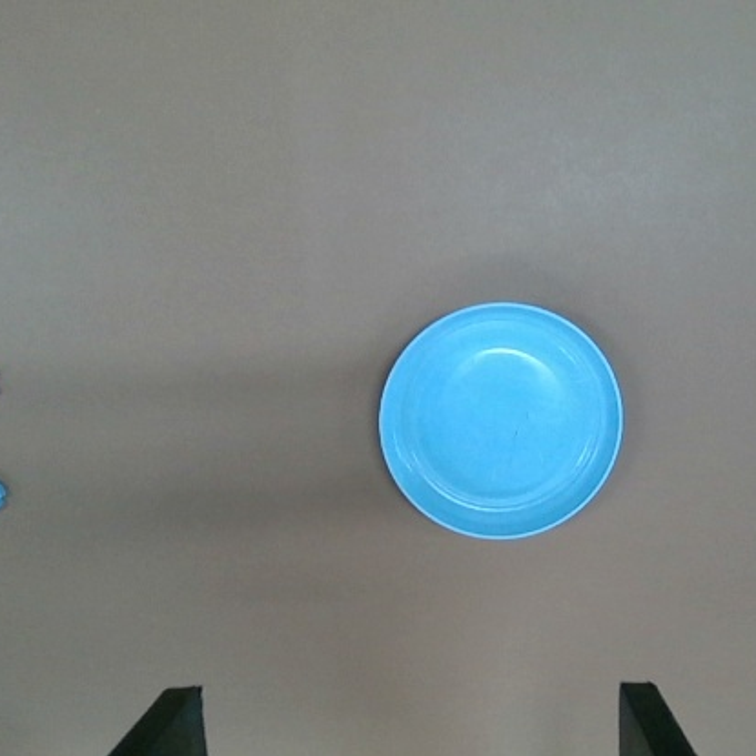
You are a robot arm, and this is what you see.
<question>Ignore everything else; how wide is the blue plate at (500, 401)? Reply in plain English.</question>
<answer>About 197 mm.</answer>
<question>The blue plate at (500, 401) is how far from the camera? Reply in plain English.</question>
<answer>It's roughly 589 mm from the lens.</answer>
